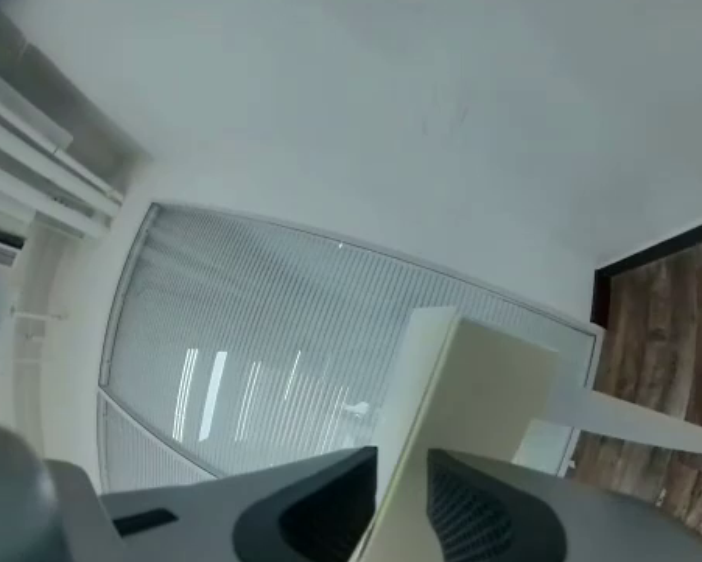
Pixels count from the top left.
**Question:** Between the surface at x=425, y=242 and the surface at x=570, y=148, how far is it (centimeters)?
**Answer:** 53.7 cm

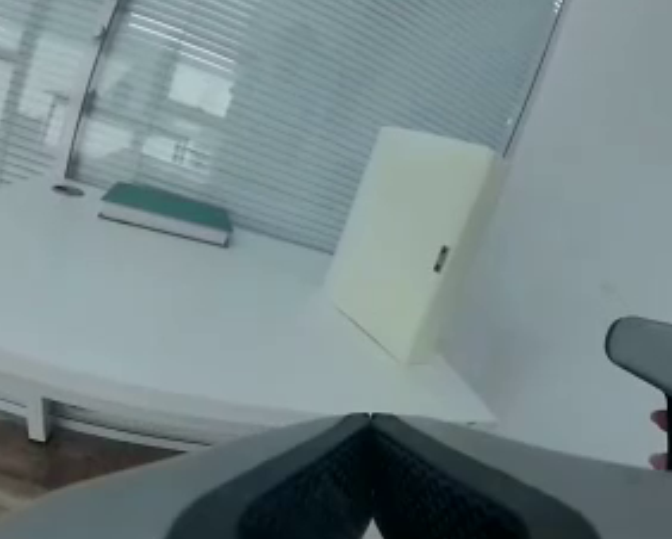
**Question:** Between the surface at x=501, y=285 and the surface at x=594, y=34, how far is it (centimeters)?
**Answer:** 88.2 cm

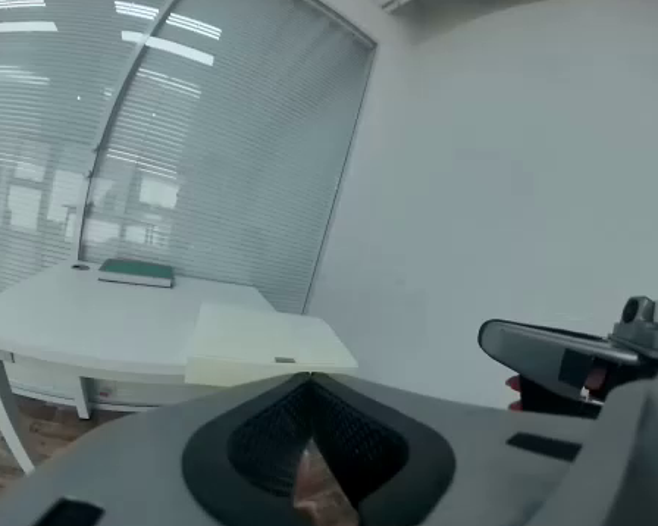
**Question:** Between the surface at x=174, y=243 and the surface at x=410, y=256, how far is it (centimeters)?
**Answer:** 103.5 cm

